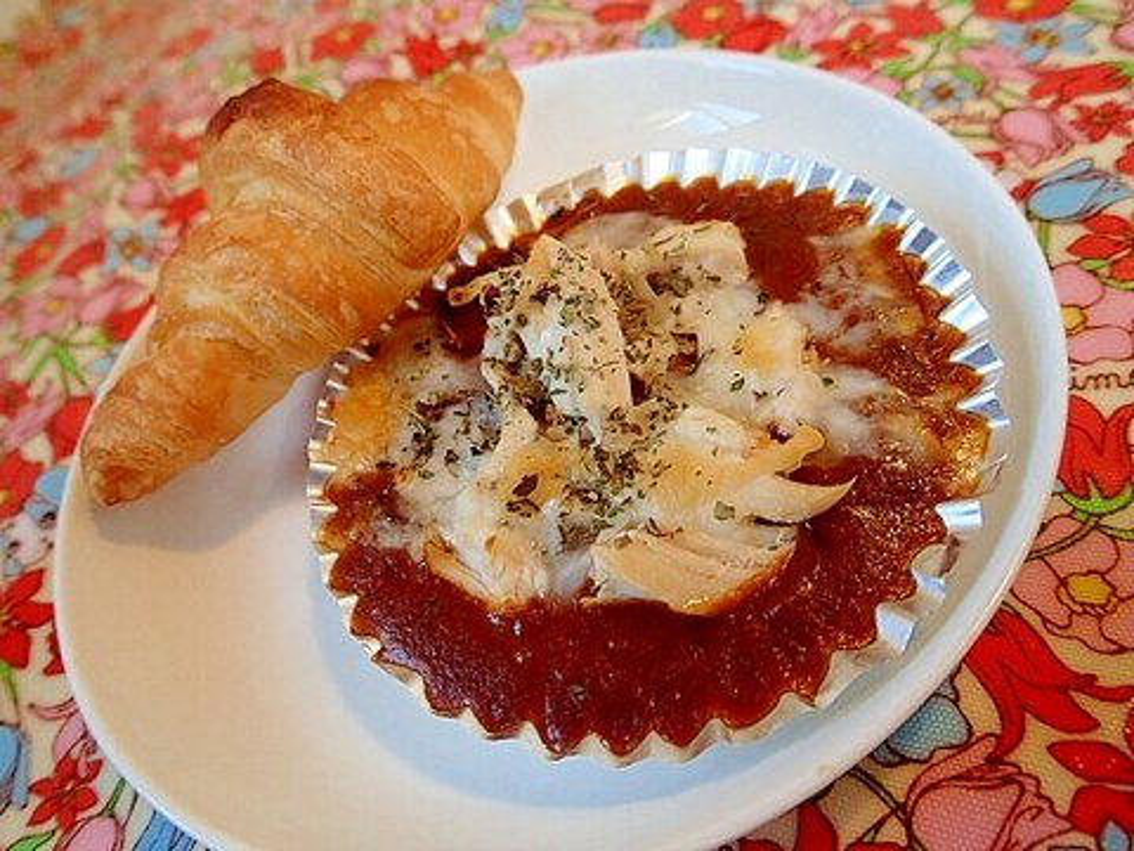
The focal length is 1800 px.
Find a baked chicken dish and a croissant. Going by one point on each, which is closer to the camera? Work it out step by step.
Baked chicken dish: at (650, 462), depth: about 27.2 cm
Croissant: at (298, 256), depth: about 30.7 cm
Depths: 27.2 < 30.7
Answer: baked chicken dish
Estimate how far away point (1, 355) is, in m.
0.386
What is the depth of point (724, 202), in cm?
32.4
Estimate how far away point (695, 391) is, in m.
0.283
